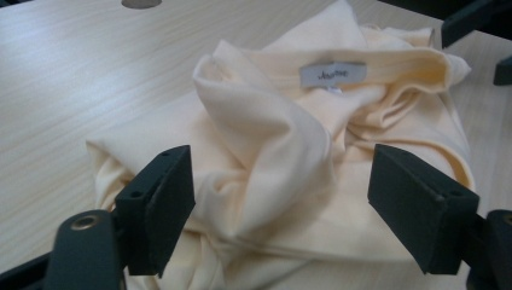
Along its longest axis, the grey neck label at [327, 75] measures 45 millimeters.
The real width of the grey neck label at [327, 75] is roughly 14 millimeters.
From the camera's viewpoint, the farther of the garment at [281, 137] and the grey neck label at [327, 75] is the grey neck label.
